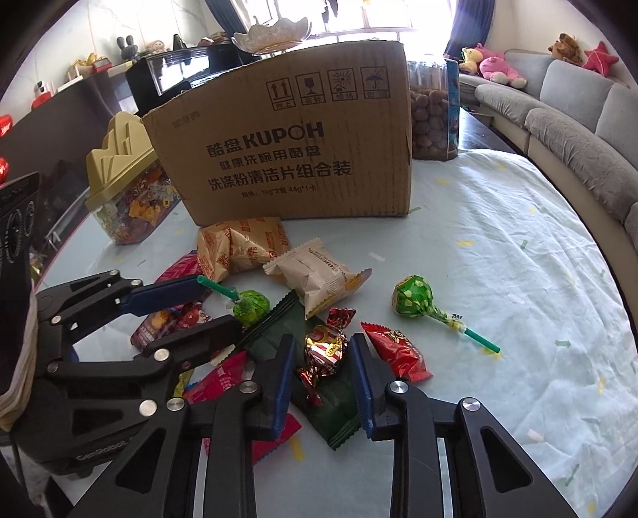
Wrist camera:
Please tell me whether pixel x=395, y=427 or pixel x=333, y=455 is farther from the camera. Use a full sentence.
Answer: As for pixel x=395, y=427 and pixel x=333, y=455, the farther away is pixel x=333, y=455.
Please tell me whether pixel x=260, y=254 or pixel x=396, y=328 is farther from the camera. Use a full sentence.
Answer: As for pixel x=260, y=254 and pixel x=396, y=328, the farther away is pixel x=260, y=254.
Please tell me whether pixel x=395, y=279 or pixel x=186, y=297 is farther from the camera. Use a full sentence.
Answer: As for pixel x=395, y=279 and pixel x=186, y=297, the farther away is pixel x=395, y=279.
